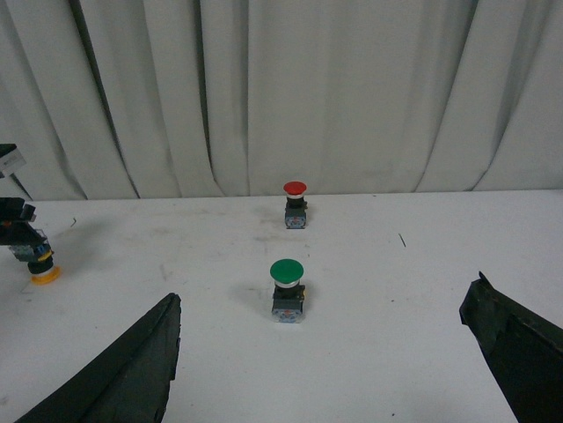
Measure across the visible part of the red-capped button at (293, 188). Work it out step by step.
True size ≈ 3.7 cm
Opposite edges: (283, 188), (306, 188)
Size in the image = 306 − 283 = 23 px
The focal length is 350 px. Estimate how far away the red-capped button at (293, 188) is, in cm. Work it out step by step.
Depth = focal length × true size / size in the image = 350 × 3.7 / 23 = 56.3 cm
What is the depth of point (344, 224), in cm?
61.3
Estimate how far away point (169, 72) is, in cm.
55.1
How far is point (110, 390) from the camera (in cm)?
6.8
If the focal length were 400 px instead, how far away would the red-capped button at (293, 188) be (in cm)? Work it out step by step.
Depth = focal length × true size / size in the image = 400 × 3.7 / 23 = 64.3 cm
